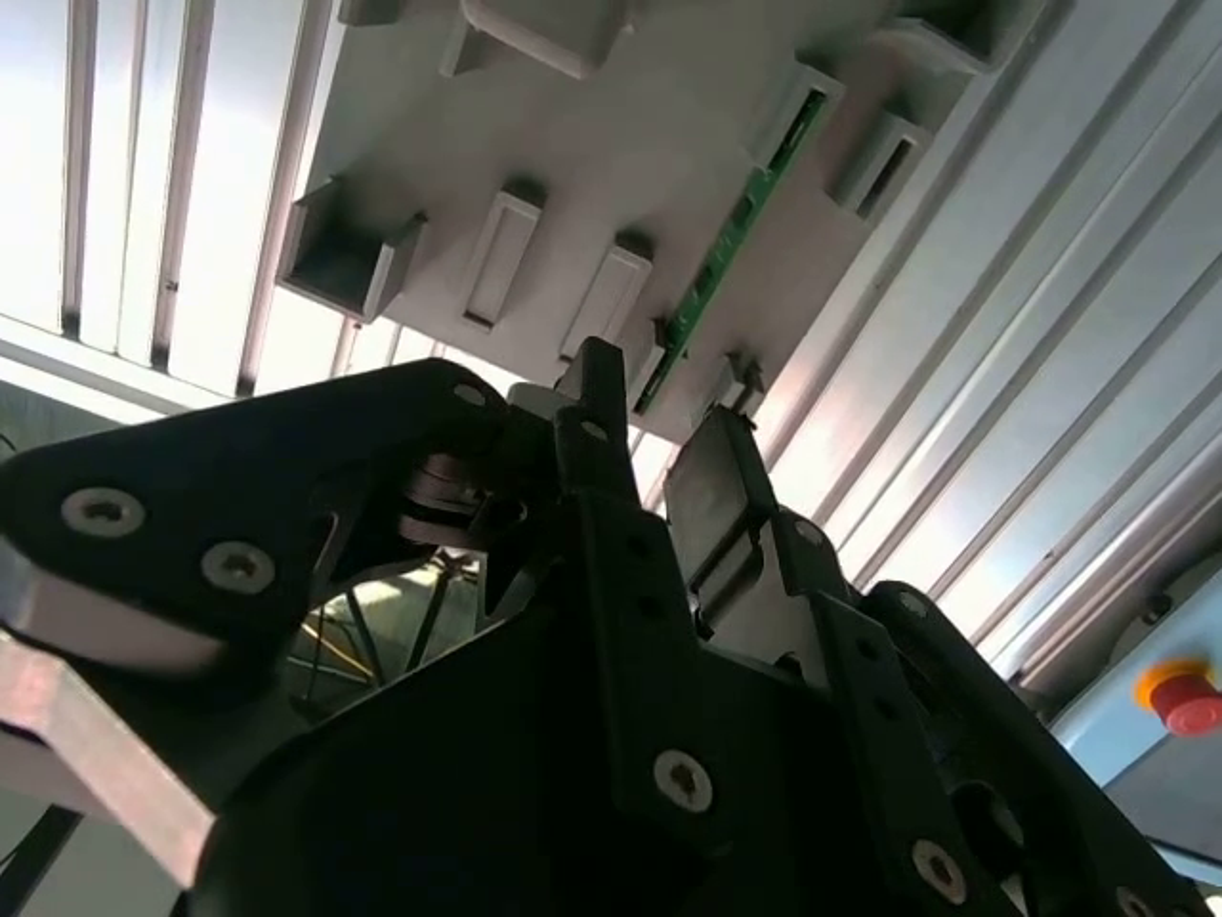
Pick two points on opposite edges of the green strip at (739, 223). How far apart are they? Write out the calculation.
True size ≈ 13.3 cm
Edge pixels: (636, 408), (815, 90)
Size in pixels = √((815 - 636)² + (408 - 90)²) = 365 px
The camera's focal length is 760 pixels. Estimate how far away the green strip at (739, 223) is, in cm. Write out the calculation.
Depth = focal length × true size / size in pixels = 760 × 13.3 / 365 = 27.7 cm
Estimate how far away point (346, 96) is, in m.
0.276
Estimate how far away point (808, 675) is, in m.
0.095
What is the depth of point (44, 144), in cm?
29.7
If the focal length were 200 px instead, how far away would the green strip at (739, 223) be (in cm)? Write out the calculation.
Depth = focal length × true size / size in pixels = 200 × 13.3 / 365 = 7.3 cm
